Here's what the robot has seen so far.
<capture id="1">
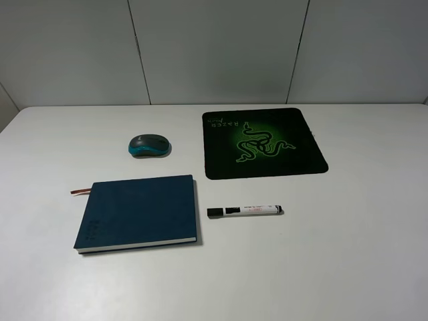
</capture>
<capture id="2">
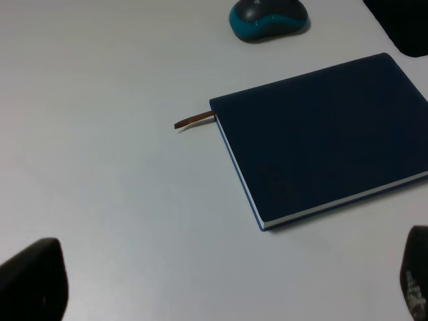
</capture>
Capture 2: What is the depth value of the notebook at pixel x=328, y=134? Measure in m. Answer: About 0.41 meters.
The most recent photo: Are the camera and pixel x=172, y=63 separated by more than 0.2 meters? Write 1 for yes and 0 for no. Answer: 1
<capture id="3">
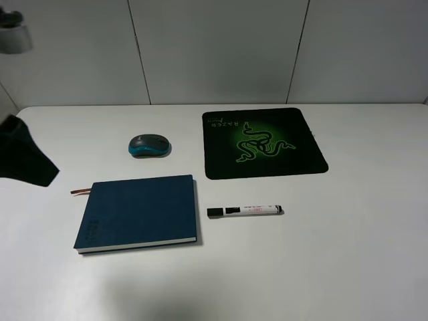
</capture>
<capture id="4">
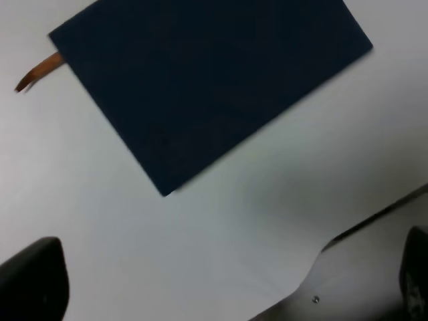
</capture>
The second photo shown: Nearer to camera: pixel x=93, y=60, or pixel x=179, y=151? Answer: Pixel x=179, y=151.
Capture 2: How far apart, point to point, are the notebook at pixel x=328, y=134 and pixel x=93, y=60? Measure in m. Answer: About 0.29 meters.
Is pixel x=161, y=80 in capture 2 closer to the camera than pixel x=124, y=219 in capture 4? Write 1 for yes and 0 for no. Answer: 0
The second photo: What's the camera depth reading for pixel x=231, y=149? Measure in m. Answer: About 0.40 meters.
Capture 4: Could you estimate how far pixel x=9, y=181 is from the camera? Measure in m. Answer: About 0.34 meters.
